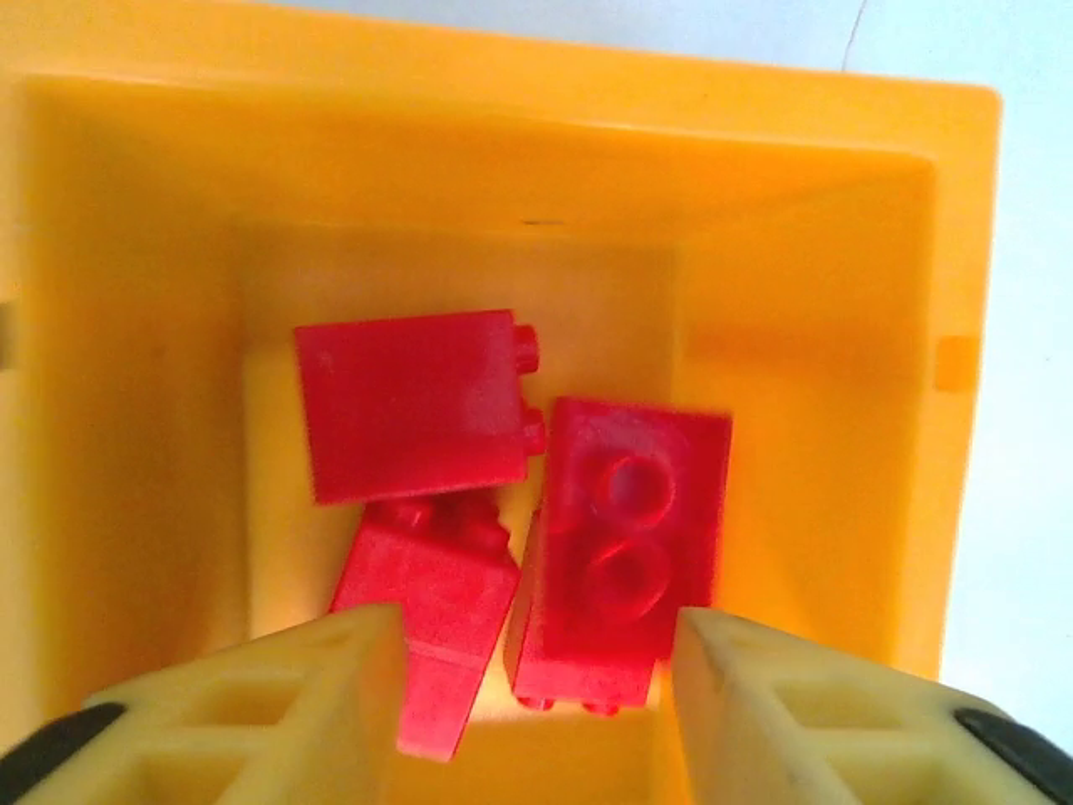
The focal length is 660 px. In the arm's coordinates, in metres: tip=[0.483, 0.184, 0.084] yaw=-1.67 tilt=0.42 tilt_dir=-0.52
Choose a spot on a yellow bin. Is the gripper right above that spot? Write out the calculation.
Yellow bin: at (136, 302)
Going straight down, the gripper lands at: (513, 569)
Gap right in the image ≈ -0.055 m
Gap up in the image ≈ 0.047 m
Image right, in the arm's axes = (cos(yaw), sin(yaw)) = (cos(-1.67), sin(-1.67)) = (-0.099, -0.995)
Image up, in the arm's axes = (-sin(yaw), cos(yaw)) = (0.995, -0.099)
Move = gap right × image right + gap up × image up = -0.055 × (-0.099, -0.995) + 0.047 × (0.995, -0.099) = (0.052, 0.050) m
Target = tip + move = (0.483, 0.184) + (0.052, 0.050) = (0.535, 0.234) m
Length of the move = √(0.052² + 0.050²) = 0.072 m
Lined up (within 0.02 m)? 0.072 ≥ 0.02, so no
